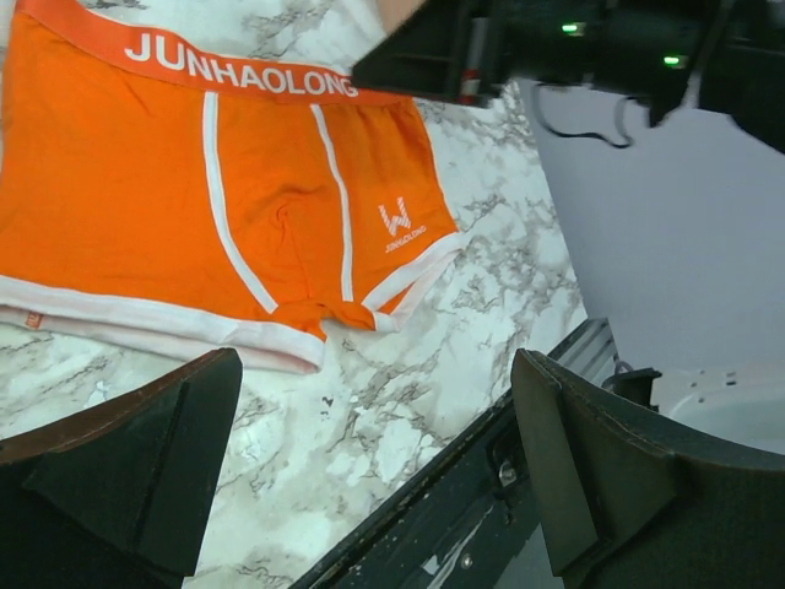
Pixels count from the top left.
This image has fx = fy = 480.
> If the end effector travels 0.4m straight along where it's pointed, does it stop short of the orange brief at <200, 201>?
No.
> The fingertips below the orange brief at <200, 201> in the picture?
Yes.
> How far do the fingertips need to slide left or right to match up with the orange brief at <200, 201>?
Left: 0.115m.
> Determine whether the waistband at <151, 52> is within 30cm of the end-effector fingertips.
Yes.
